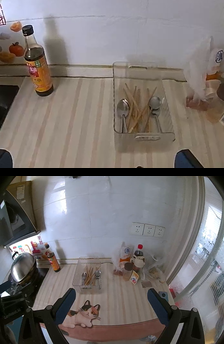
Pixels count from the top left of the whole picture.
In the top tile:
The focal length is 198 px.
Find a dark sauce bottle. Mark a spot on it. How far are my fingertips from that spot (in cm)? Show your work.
Where the fingertips would meet: pixel (92, 144), depth ≈ 13.1 cm
Dark sauce bottle: pixel (37, 64), depth ≈ 56.0 cm
Ahead = object depth - fingertip depth = 56.0 - 13.1 = 42.9 cm
Right of the fingertips ≈ -16.1 cm
Down from the fingertips ≈ -11.7 cm
Distance = √(ahead² + right² + down²) = √(42.9² + (-16.1)² + (-11.7)²) = 47.3 cm
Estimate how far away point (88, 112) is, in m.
0.600
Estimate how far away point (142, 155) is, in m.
0.490
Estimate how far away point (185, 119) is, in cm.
55.5
